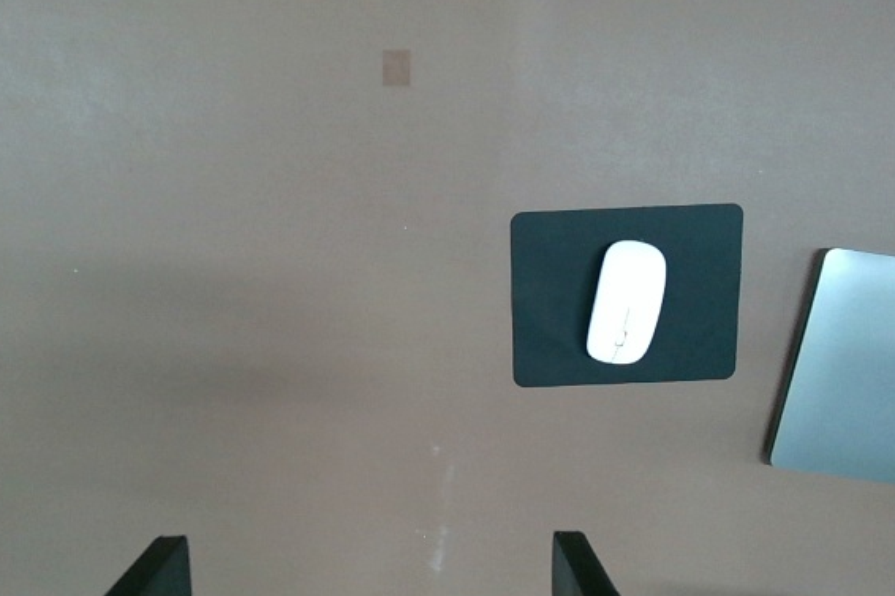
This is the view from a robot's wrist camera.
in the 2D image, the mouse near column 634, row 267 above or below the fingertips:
above
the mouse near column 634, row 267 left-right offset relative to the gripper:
right by 8.0 inches
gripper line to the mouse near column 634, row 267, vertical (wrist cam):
up by 2.7 inches
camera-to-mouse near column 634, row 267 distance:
21.1 inches
